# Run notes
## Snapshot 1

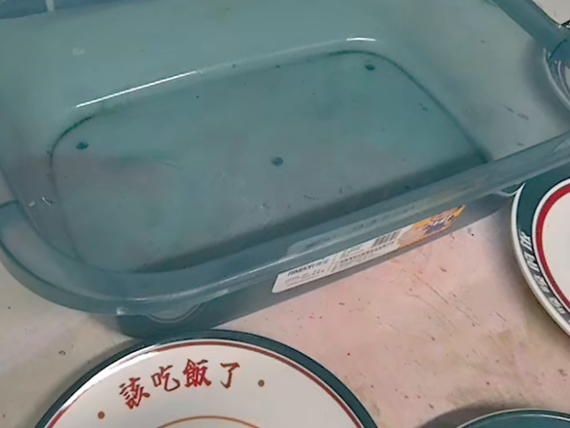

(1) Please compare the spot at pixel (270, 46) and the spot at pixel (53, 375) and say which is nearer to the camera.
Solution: the spot at pixel (53, 375)
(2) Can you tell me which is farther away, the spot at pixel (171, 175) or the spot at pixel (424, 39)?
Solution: the spot at pixel (424, 39)
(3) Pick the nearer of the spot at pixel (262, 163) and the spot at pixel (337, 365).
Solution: the spot at pixel (337, 365)
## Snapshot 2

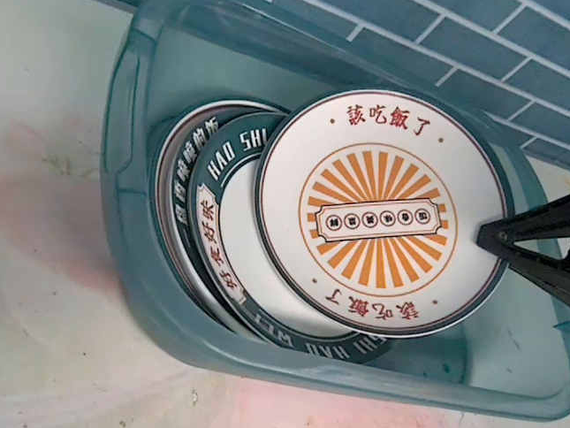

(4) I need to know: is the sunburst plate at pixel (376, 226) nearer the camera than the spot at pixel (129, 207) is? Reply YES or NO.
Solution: NO
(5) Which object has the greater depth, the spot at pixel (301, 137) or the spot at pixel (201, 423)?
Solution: the spot at pixel (301, 137)
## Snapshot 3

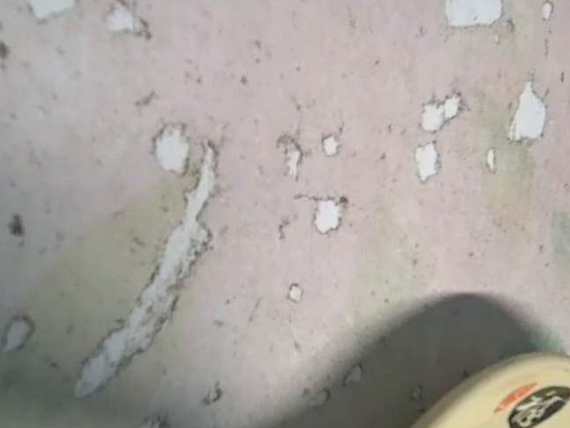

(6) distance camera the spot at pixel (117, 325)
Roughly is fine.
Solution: 9 cm
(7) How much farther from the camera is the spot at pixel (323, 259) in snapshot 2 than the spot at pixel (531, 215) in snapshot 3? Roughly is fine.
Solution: 22 cm
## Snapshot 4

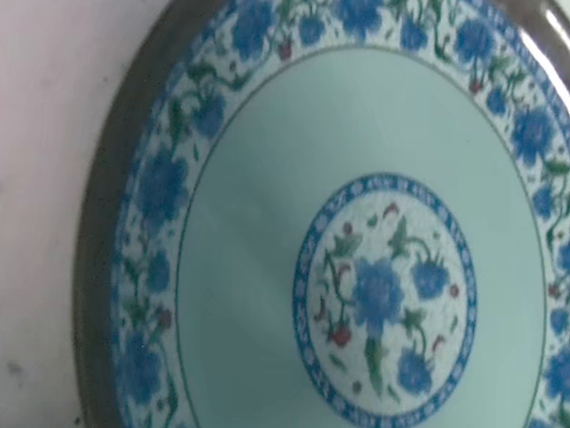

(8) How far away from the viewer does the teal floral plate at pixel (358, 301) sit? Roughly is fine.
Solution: 13 cm
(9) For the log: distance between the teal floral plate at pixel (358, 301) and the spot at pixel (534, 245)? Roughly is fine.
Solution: 6 cm
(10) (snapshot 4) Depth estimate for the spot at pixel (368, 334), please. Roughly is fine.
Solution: 13 cm
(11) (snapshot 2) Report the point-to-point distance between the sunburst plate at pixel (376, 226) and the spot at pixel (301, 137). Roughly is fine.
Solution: 7 cm
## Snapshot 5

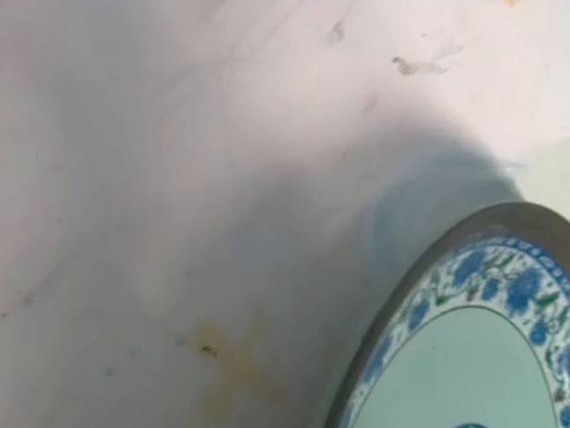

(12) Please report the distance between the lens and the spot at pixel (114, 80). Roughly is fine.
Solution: 10 cm
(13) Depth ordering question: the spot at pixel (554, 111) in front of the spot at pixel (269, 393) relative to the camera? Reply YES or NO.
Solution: NO
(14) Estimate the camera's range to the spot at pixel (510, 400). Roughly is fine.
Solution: 15 cm
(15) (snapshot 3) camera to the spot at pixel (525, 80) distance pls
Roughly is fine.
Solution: 15 cm
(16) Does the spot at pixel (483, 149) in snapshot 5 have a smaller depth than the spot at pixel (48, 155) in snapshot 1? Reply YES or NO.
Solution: YES
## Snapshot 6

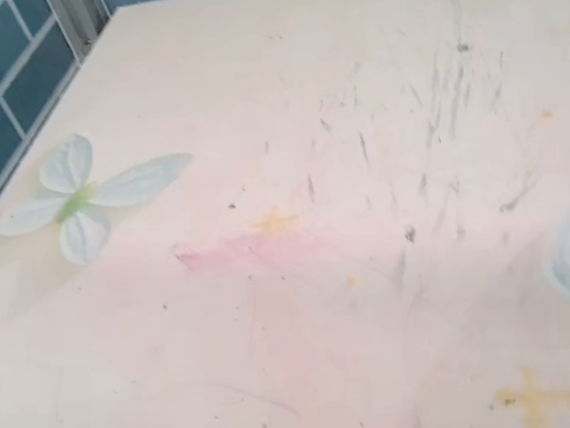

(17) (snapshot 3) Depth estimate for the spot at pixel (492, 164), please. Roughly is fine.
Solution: 15 cm
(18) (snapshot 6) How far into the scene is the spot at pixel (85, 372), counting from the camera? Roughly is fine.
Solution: 25 cm
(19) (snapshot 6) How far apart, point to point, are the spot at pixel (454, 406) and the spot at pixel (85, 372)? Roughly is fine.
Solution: 15 cm
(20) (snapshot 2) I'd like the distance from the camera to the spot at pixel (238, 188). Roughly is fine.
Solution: 39 cm
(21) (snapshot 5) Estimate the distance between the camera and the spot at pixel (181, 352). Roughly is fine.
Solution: 10 cm
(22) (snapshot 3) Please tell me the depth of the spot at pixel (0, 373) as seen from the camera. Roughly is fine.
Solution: 8 cm
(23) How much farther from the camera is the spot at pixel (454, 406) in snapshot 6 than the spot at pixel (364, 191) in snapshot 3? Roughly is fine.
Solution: 8 cm
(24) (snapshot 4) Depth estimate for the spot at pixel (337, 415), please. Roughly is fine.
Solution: 13 cm
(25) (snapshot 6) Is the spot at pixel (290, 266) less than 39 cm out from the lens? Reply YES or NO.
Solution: YES
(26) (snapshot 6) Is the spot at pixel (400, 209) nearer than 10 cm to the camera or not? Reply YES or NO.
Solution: NO
